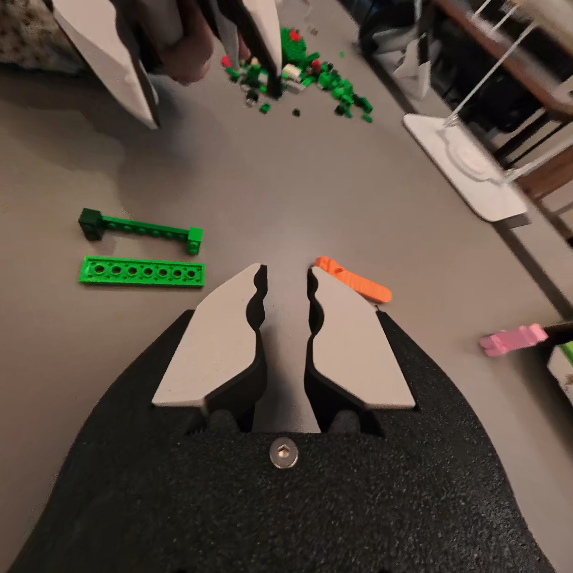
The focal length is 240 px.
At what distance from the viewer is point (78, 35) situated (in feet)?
0.33

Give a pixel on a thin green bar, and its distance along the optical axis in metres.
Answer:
[145, 231], 0.156 metres

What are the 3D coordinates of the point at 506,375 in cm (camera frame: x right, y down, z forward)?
(20.2, 8.2, 22.1)

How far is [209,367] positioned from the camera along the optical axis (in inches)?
2.80

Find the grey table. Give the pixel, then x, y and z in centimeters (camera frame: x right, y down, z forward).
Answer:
[279,192], at (-0.7, -8.7, 22.2)

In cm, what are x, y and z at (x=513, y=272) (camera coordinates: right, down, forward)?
(29.1, -1.9, 30.8)

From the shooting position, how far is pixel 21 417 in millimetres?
104

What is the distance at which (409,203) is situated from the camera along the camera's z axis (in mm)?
292

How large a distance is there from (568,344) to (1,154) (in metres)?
0.44

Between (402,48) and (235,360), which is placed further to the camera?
(402,48)

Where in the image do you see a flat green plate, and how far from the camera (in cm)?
[142,272], 14.4 cm

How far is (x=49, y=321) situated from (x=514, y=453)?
323 millimetres

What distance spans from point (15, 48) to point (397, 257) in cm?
33.2

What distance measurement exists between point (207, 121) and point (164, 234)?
141 millimetres

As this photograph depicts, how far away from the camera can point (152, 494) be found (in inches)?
1.72

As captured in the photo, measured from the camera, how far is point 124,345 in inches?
5.07

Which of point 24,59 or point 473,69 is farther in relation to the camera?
point 473,69

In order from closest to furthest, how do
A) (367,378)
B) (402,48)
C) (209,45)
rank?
(367,378) → (209,45) → (402,48)

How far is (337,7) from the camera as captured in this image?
0.57 m

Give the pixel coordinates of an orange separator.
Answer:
(356,283)

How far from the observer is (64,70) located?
0.616 ft
